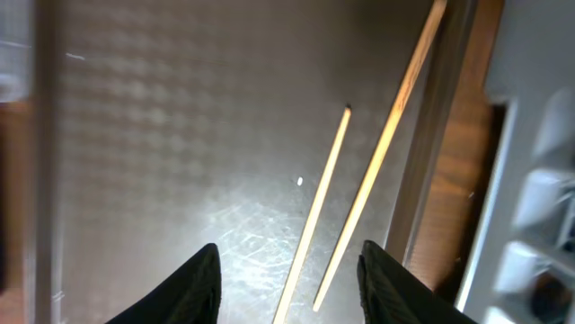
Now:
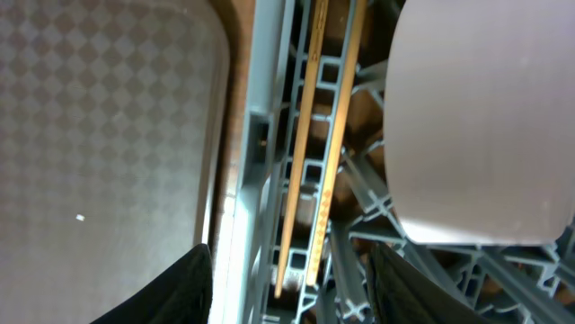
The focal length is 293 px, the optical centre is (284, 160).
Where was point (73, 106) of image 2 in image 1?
[279, 55]
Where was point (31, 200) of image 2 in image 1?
[217, 158]
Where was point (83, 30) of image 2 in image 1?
out of view
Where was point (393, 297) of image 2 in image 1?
on the gripper
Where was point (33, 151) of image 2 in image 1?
[228, 105]
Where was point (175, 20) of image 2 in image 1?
out of view
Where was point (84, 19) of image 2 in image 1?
out of view
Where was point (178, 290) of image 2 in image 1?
on the gripper
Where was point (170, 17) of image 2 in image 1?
out of view
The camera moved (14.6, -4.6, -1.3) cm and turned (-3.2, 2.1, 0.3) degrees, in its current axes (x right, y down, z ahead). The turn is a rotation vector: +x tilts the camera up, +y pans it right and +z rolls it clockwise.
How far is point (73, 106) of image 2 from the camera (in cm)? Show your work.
In image 1: (279, 55)
Lens distortion: small
With the camera's turn undone = (279, 55) rotated by (3.2, -2.1, -0.3) degrees = (267, 36)
Disparity in x = 267 − 73 = 194 px
Pixels from centre = 267 − 284 = -17 px
Depth = (focal length × move right − pixels from centre × move ahead) / disparity = (293 × 14.6 − (-17) × (-1.3)) / 194 = (4277.8 − 22.1) / 194 = 4255.7 / 194 = 21.9 cm
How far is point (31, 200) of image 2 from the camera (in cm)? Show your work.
In image 1: (217, 158)
Lens distortion: small
With the camera's turn undone = (217, 158) rotated by (3.2, -2.1, -0.3) degrees = (205, 142)
Disparity in x = 205 − 31 = 174 px
Pixels from centre = 205 − 284 = -79 px
Depth = (focal length × move right − pixels from centre × move ahead) / disparity = (293 × 14.6 − (-79) × (-1.3)) / 174 = (4277.8 − 102.7) / 174 = 4175.1 / 174 = 24.0 cm
